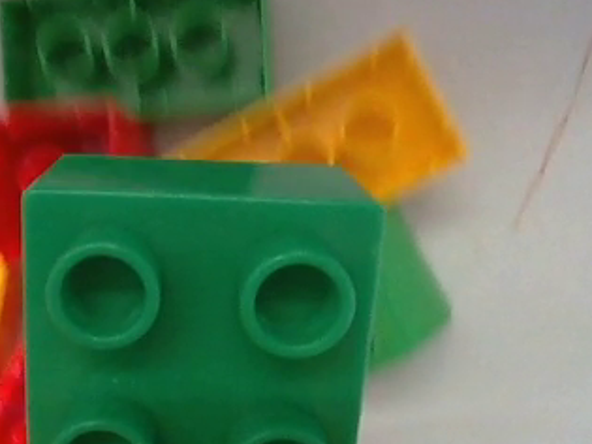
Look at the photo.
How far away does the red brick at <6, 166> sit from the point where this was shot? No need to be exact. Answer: around 15 cm
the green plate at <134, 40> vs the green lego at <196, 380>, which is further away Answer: the green plate
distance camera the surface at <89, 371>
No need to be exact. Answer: around 7 cm
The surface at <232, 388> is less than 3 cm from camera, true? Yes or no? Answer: no
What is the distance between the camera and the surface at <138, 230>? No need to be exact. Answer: around 7 cm
